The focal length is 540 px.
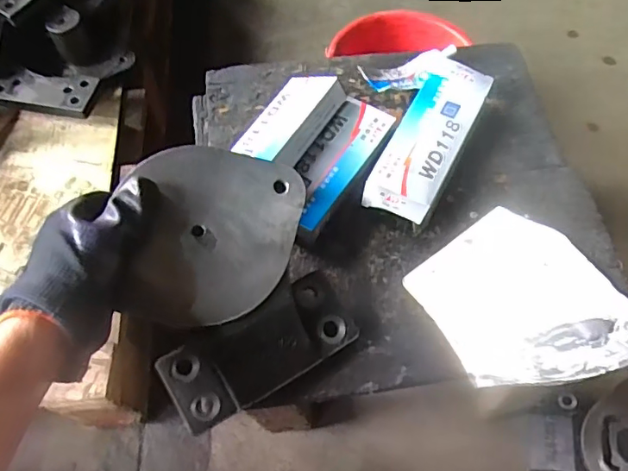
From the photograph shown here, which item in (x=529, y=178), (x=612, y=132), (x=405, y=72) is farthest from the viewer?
(x=612, y=132)

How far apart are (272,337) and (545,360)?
0.21m

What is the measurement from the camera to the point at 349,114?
50.2 centimetres

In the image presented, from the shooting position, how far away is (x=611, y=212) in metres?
0.88

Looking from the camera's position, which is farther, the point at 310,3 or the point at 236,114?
the point at 310,3

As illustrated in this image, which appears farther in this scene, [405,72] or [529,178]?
[405,72]

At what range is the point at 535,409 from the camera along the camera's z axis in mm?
673

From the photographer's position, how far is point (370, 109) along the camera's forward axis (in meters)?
0.51

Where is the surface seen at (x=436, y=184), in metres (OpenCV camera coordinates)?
(0.109, -0.045, 0.474)

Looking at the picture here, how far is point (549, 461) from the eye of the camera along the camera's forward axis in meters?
0.64

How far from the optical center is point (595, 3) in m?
1.04

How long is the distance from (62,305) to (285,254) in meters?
0.15

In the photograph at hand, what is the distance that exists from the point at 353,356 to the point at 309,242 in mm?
107

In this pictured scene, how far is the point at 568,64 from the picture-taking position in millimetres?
984

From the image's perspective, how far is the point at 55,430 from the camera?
651 millimetres

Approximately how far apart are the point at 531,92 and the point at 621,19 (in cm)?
65.8

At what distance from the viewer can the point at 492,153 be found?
52.1cm

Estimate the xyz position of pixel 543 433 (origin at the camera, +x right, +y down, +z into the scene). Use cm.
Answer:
(28.3, 24.4, 66.1)

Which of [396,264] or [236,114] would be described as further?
[236,114]

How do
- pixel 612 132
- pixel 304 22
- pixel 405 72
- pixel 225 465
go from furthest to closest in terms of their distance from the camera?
pixel 304 22 > pixel 612 132 > pixel 225 465 > pixel 405 72

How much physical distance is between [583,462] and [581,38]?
766mm

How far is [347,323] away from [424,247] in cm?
10.6

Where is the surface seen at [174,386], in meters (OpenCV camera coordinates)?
(-0.102, 0.111, 0.393)
